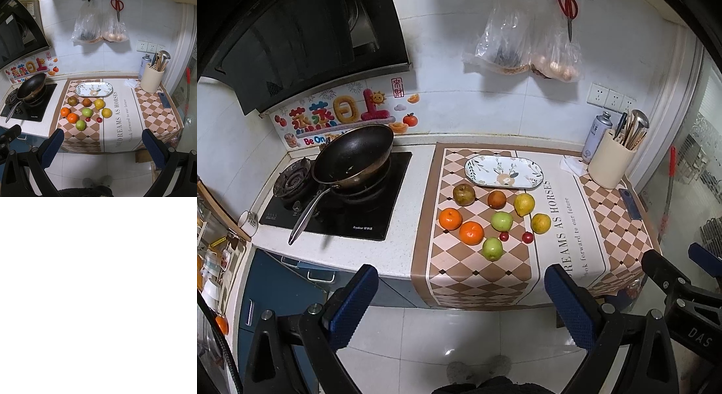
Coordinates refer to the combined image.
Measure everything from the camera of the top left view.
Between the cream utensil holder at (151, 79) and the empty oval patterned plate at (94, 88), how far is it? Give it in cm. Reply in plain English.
The 3D distance between the empty oval patterned plate at (94, 88) and the cream utensil holder at (151, 79) comes to 43.9 cm.
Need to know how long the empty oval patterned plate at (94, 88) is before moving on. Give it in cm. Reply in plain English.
Lengthwise, the empty oval patterned plate at (94, 88) comes in at around 28.5 cm.
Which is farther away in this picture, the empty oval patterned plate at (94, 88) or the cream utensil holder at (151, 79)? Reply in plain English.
Of the two, the empty oval patterned plate at (94, 88) and the cream utensil holder at (151, 79), the farther is the empty oval patterned plate.
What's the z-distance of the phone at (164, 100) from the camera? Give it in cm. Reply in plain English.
The phone at (164, 100) sits 62.5 cm from the camera.
